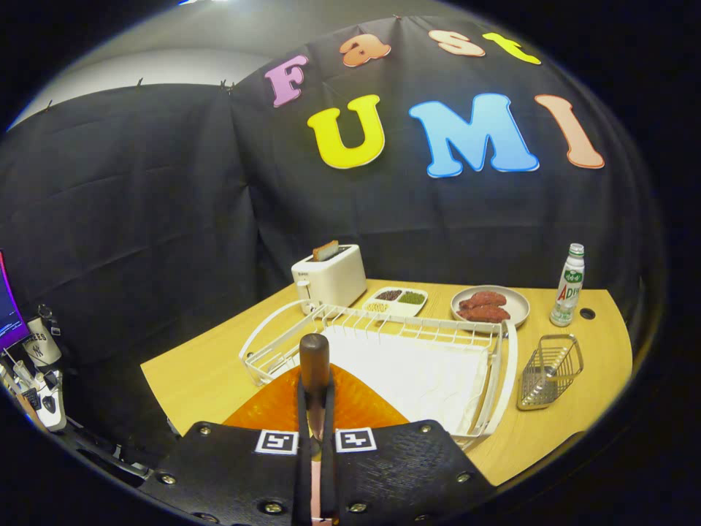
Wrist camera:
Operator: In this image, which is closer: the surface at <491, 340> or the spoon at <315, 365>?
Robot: the spoon at <315, 365>
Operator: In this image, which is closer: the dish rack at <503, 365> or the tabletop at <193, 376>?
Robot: the dish rack
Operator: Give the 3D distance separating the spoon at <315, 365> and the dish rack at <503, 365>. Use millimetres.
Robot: 379 millimetres
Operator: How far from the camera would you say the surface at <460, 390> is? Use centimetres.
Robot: 28.0 centimetres
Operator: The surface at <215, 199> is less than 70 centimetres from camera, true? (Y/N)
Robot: N
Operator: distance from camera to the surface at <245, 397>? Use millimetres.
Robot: 323 millimetres
